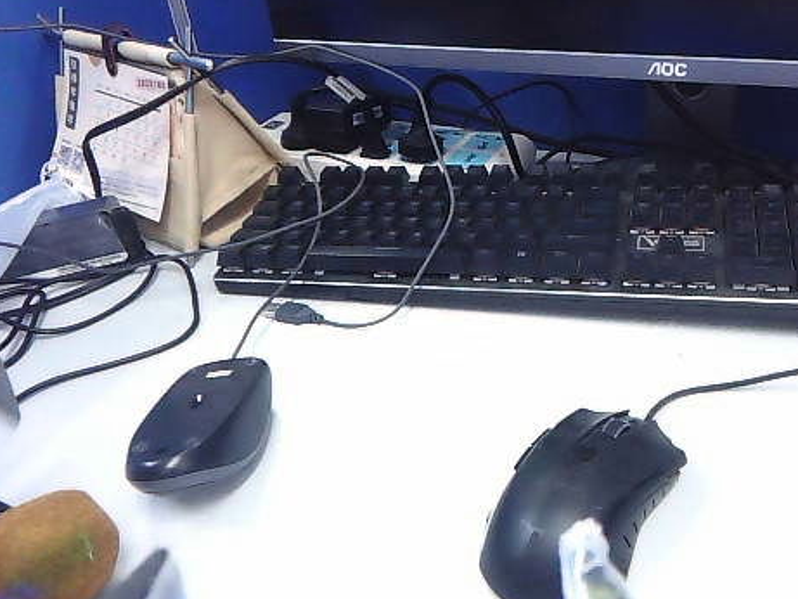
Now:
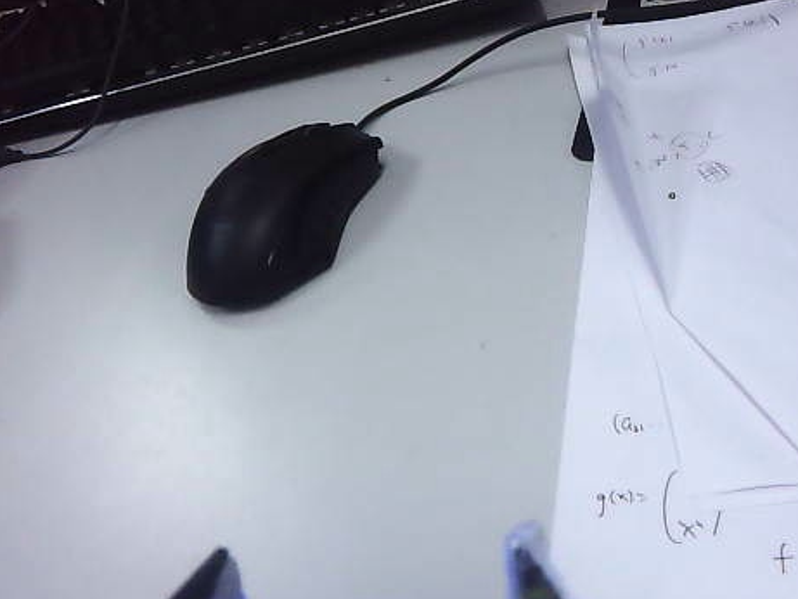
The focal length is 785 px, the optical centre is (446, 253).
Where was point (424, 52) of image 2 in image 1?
[721, 332]
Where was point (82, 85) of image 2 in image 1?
[391, 271]
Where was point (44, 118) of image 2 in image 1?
[351, 290]
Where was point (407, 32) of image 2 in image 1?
[709, 311]
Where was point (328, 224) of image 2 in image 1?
[626, 543]
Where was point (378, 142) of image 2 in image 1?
[682, 458]
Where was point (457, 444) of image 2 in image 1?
out of view
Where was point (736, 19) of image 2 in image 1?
out of view
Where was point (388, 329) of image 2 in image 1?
out of view
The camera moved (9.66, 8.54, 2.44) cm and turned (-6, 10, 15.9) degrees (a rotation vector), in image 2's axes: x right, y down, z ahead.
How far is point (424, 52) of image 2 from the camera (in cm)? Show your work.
In image 1: (721, 332)
Lens distortion: small
With the camera's turn undone = (721, 332) rotated by (6, -10, -15.9) degrees = (575, 192)
Shift in x = 575 − 424 = 151 px
Pixels from centre = 575 − 446 = 129 px
Depth = (focal length × move right − pixels from centre × move ahead) ÷ shift = (785 × 9.66 − 129 × 2.44) ÷ 151 = (7583.1 − 314.76) ÷ 151 = 7268.34 ÷ 151 = 48.1 cm
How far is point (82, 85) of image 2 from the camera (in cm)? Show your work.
In image 1: (391, 271)
Lens distortion: small
With the camera's turn undone = (391, 271) rotated by (6, -10, -15.9) degrees = (247, 223)
Shift in x = 247 − 82 = 165 px
Pixels from centre = 247 − 446 = -199 px
Depth = (focal length × move right − pixels from centre × move ahead) ÷ shift = (785 × 9.66 − (-199) × 2.44) ÷ 165 = (7583.1 − (-485.56)) ÷ 165 = 8068.66 ÷ 165 = 48.9 cm
